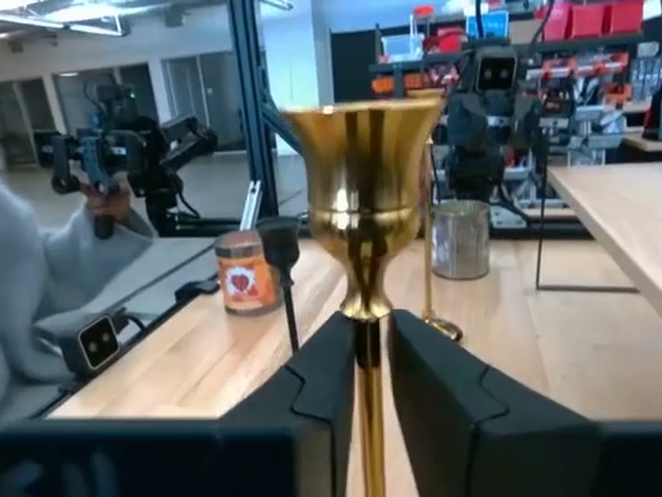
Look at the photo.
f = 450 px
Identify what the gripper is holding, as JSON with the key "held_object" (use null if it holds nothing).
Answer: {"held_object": "shiny gold cup-shaped object with a long thin stem"}
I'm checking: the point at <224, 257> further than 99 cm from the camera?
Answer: no
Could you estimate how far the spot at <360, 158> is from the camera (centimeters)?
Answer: 8.3 cm
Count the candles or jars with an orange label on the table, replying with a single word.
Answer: One
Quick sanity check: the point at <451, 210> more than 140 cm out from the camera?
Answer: no
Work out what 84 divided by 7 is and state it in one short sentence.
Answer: 84 divided by 7 is 12.
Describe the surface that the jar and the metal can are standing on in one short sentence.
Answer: They are standing on a light wooden tabletop.
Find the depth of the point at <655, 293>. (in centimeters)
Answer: 21.3 cm
